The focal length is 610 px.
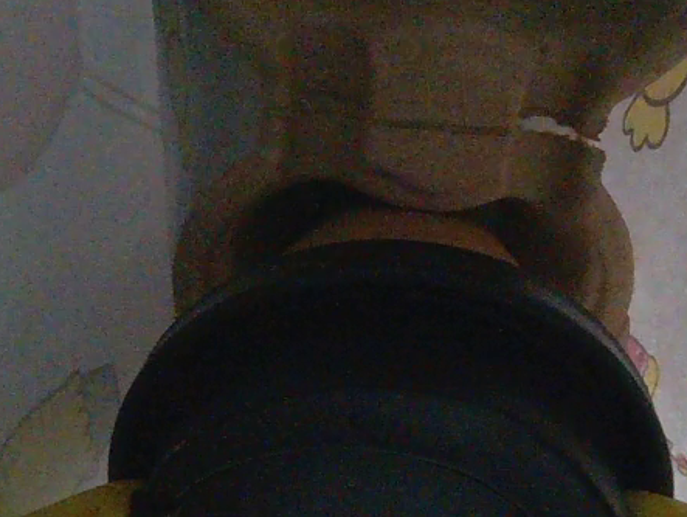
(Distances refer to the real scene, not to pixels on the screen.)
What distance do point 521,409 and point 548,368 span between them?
1.1 centimetres

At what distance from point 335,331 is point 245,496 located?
0.022m

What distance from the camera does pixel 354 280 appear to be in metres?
0.073

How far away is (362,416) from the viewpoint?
0.064 m

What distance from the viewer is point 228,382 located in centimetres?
7.3

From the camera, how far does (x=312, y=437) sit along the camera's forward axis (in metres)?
0.065

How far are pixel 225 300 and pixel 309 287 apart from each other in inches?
0.43

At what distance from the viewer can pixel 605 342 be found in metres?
0.075

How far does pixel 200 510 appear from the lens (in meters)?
0.070

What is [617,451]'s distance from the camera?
0.079 metres

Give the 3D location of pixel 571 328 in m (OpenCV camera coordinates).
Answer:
(0.028, 0.009, 0.073)

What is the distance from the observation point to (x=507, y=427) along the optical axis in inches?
2.52

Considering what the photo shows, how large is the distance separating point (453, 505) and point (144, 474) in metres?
0.046

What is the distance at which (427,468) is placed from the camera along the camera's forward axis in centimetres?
6.4

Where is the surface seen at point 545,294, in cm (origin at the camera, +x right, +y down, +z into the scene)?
(2.5, 0.4, 7.4)

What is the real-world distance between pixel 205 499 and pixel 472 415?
33 millimetres

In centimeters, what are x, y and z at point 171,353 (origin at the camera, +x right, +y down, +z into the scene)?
(-2.2, 1.2, 7.9)

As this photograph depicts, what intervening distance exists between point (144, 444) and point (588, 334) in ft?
0.205
